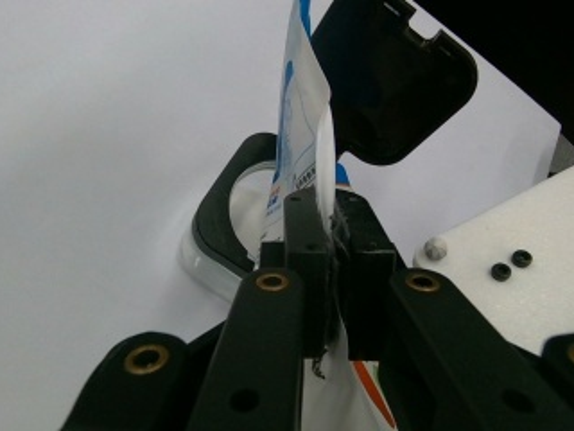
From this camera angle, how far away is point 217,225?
7.10 inches

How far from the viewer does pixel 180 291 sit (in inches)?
9.55

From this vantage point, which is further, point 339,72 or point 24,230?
point 24,230

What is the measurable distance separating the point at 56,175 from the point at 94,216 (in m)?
0.035

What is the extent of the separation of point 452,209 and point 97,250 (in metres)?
0.291

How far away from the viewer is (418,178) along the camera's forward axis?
0.348 metres

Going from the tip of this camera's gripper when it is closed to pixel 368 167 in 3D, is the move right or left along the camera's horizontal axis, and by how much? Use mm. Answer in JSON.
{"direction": "right", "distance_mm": 60}

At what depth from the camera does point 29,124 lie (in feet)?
0.790

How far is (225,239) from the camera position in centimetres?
17.9

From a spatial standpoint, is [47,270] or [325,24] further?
[47,270]

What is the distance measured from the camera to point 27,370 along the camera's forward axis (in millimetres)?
201

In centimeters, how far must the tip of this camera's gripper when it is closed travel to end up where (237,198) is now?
17.1

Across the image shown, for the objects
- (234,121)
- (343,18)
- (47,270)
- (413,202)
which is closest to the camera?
(343,18)

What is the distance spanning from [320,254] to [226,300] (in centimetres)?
18.2

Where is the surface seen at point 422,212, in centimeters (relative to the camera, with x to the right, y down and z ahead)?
(11.7, -0.2, 33.7)

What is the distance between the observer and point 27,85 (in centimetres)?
24.8

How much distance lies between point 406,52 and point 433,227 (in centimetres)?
20.0

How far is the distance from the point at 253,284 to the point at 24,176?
0.220 m

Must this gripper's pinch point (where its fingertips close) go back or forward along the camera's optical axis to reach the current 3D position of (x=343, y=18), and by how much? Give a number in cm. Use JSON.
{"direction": "forward", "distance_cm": 5.7}

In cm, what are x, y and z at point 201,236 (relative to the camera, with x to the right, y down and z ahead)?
(-3.9, 0.9, 17.7)

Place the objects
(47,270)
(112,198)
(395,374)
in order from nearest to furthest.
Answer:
(395,374) < (47,270) < (112,198)

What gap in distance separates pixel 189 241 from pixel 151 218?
0.099ft

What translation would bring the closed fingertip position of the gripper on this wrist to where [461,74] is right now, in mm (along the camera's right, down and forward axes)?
(66, -67, 54)

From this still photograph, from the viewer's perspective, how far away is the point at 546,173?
42.0 cm

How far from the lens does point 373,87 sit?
7.18 inches

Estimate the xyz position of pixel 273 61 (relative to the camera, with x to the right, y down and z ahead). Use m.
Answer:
(-0.012, -0.131, 0.330)

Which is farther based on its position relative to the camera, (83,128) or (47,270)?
(83,128)
